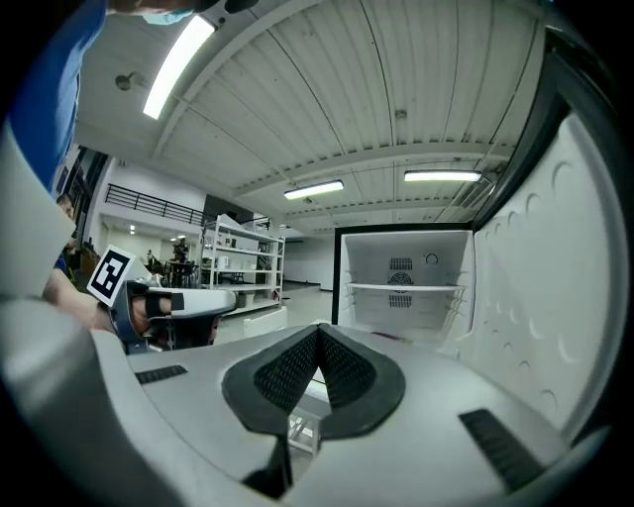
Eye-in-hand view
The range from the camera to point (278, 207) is four hundred thirty-five centimetres.
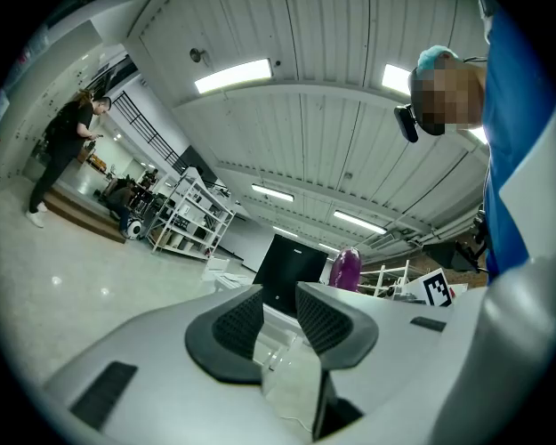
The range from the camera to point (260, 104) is one hundred sixty-seven centimetres.
